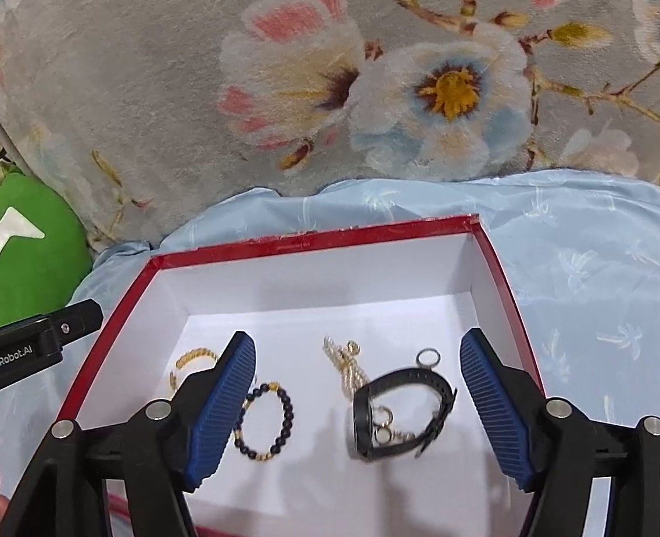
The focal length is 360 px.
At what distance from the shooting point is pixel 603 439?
0.060 m

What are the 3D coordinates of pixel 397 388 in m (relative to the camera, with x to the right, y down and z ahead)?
(0.053, 0.097, 0.277)

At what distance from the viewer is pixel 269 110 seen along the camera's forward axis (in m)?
0.373

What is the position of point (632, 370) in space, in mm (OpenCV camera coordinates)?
(254, 94, 218)

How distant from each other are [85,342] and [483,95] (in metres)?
0.583

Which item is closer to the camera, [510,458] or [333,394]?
[510,458]

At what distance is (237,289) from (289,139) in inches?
7.18

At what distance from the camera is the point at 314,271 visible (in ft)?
1.103

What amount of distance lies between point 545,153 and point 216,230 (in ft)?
1.422

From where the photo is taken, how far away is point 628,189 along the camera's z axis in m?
0.323

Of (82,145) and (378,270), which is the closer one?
(378,270)

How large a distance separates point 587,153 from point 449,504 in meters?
0.425

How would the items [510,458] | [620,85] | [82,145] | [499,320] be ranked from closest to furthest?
[510,458] < [499,320] < [620,85] < [82,145]

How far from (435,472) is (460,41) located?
14.87 inches

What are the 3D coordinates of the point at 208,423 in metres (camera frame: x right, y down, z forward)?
(-0.029, 0.037, 0.078)

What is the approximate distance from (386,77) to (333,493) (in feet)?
1.246

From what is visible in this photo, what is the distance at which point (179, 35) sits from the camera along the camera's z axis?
11.84 inches

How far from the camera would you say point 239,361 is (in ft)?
0.335

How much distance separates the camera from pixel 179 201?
0.488 m

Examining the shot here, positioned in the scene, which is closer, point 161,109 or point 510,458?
point 510,458

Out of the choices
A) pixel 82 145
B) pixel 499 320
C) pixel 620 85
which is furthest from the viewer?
pixel 82 145

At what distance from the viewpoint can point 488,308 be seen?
10.48 inches

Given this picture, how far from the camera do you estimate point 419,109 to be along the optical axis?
357 millimetres
